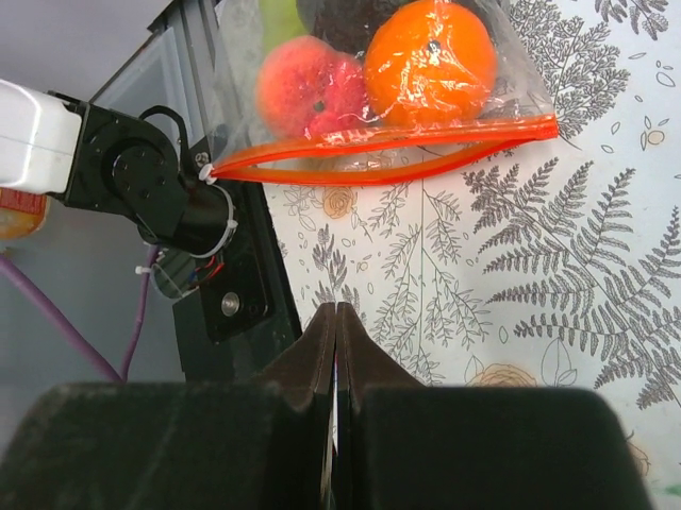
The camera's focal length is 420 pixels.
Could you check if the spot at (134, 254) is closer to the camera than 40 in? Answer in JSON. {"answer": true}
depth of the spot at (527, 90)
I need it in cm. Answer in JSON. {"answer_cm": 23.9}
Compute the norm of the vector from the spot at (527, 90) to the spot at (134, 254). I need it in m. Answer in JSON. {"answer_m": 0.395}
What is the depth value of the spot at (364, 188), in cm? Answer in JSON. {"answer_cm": 30.2}
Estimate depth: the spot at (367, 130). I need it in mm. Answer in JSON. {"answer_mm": 231}
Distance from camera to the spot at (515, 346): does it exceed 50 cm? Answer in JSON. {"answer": false}
